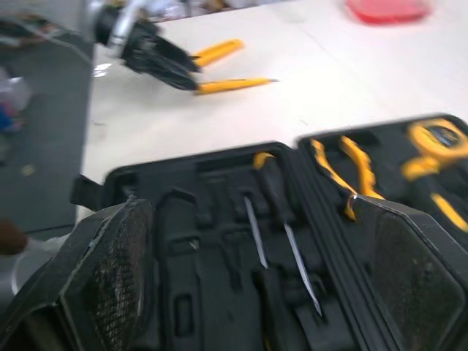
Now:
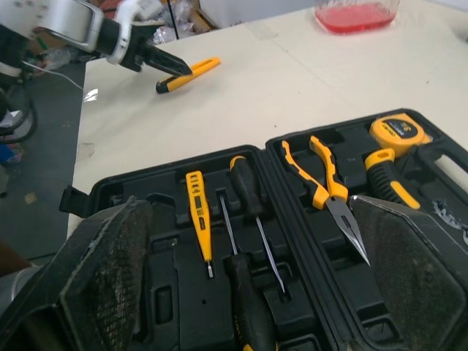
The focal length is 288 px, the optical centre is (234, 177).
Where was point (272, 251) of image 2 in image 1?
[305, 264]
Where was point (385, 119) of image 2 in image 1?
[426, 125]
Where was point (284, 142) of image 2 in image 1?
[314, 141]
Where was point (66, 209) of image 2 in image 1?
[76, 200]
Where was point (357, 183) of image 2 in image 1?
[399, 195]
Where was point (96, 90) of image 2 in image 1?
[107, 65]
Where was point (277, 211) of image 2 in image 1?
[310, 219]
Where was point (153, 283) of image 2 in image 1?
[172, 290]
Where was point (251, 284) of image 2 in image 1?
[282, 301]
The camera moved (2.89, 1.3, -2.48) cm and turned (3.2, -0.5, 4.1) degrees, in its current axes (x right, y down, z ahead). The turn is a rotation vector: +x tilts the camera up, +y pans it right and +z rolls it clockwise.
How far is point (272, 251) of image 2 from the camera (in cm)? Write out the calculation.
Match in image 1: (305, 264)
Lens distortion: small
With the camera's turn undone = (305, 264) rotated by (-3.2, 0.5, -4.1) degrees = (316, 277)
Parallax in x = 316 − 272 = 44 px
Pixels from centre = 316 − 234 = 82 px
Depth = (focal length × move right − pixels from centre × move ahead) ÷ parallax = (288 × 2.89 − 82 × (-2.48)) ÷ 44 = (832.32 − (-203.36)) ÷ 44 = 1035.68 ÷ 44 = 23.5 cm
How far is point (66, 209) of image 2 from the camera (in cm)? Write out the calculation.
Match in image 1: (76, 200)
Lens distortion: small
With the camera's turn undone = (76, 200) rotated by (-3.2, 0.5, -4.1) degrees = (81, 227)
Parallax in y = 227 − 209 = 18 px
Pixels from centre = 227 − 177 = 50 px
Depth = (focal length × move down − pixels from centre × move ahead) ÷ parallax = (288 × 1.3 − 50 × (-2.48)) ÷ 18 = (374.4 − (-124)) ÷ 18 = 498.4 ÷ 18 = 27.7 cm
